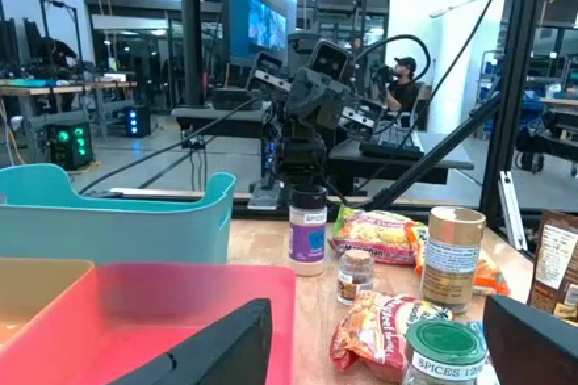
Q1. If I nudge the purple label @ x=308, y=235 away from the spice jar @ x=444, y=350, which way does it travel in the photo, left or right?
A1. left

Q2. If the camera were centred on the purple label @ x=308, y=235 and should pan to centre the spice jar @ x=444, y=350, which pan direction would be an error, right or left?
A2. left

Q3. To turn away from the teal bin @ x=12, y=213, should the wrist camera pan left or right?
A3. right

